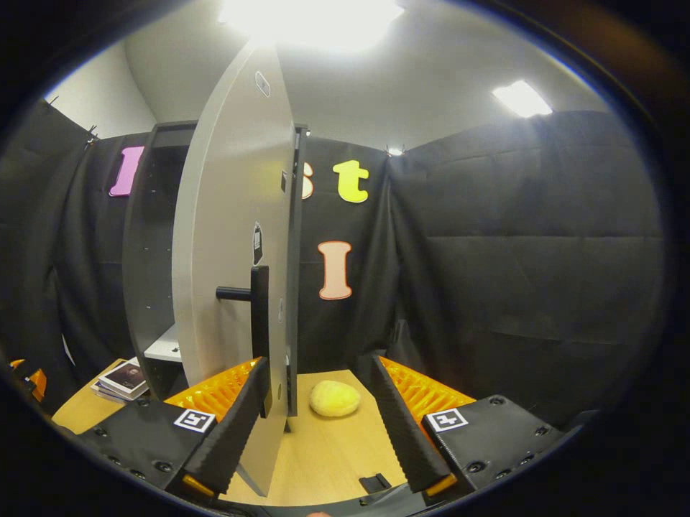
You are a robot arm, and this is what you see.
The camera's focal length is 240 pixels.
**Question:** Estimate how far from the lens the spot at pixel 334,400 is. Use a full sentence.
**Answer:** The distance between the lens and the spot at pixel 334,400 is 0.581 m.

**Question:** Is it the spot at pixel 290,205 or the spot at pixel 323,274 that's closer to the camera? Use a full sentence.
**Answer:** Between the spot at pixel 290,205 and the spot at pixel 323,274, the one more in the foreground is the spot at pixel 290,205.

**Question:** More than 3 m between the camera and the spot at pixel 404,148?
**Answer:** nope

**Question:** Would the spot at pixel 305,207 be more than 0.6 m from the camera in this shot?
**Answer:** yep

**Question:** Which is the far one, the spot at pixel 420,255 or the spot at pixel 341,104? Use a full sentence.
**Answer:** Between the spot at pixel 341,104 and the spot at pixel 420,255, the one that lies farther from the camera is the spot at pixel 341,104.

